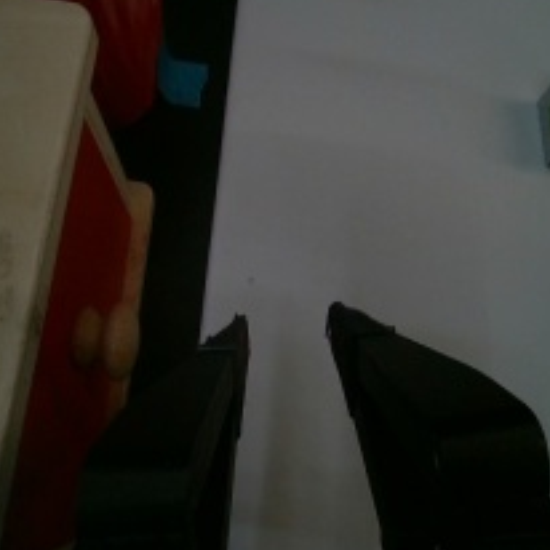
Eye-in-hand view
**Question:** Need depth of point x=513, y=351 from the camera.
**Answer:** 227 millimeters.

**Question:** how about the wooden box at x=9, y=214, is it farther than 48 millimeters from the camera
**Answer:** Yes.

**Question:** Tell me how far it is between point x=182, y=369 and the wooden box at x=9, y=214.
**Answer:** 59 millimeters.

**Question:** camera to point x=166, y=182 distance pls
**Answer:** 246 millimeters.

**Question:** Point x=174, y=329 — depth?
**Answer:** 224 millimeters.

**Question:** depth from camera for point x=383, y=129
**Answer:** 261 millimeters.

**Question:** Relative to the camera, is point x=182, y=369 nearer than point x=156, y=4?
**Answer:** Yes.

